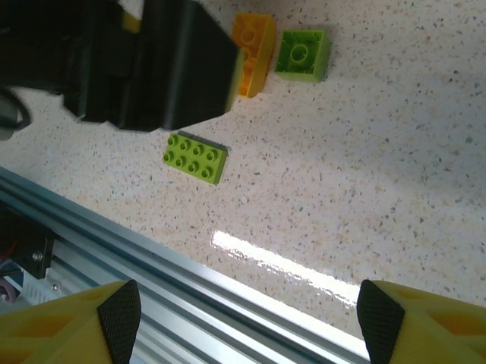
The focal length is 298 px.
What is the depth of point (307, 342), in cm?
23.6
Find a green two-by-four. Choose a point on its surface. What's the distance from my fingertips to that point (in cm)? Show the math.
Where the fingertips would meet: at (248, 295), depth ≈ 9.3 cm
Green two-by-four: at (195, 157), depth ≈ 27.3 cm
Forward = object depth - fingertip depth = 27.3 - 9.3 = 18.0 cm
Right of the fingertips ≈ -4.6 cm
Down from the fingertips ≈ -5.9 cm
Total distance = √(forward² + right² + down²) = √(18.0² + (-4.6)² + (-5.9)²) = 19.5 cm
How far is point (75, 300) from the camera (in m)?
0.07
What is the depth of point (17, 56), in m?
0.12
